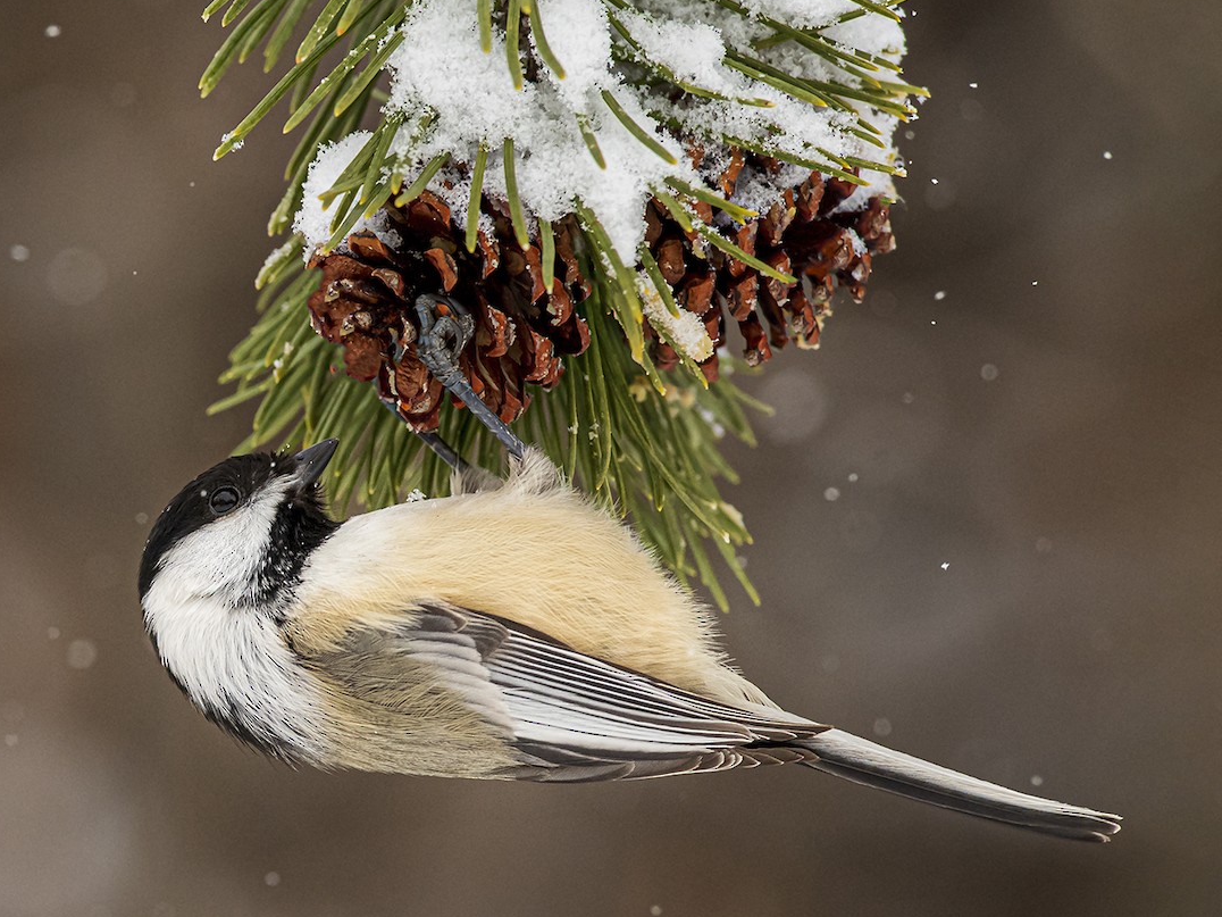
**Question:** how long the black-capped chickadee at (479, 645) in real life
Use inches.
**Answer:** 5.1 in

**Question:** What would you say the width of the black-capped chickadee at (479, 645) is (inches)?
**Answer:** 1.7 in

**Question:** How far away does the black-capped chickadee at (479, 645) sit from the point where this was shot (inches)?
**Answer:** 7.5 in

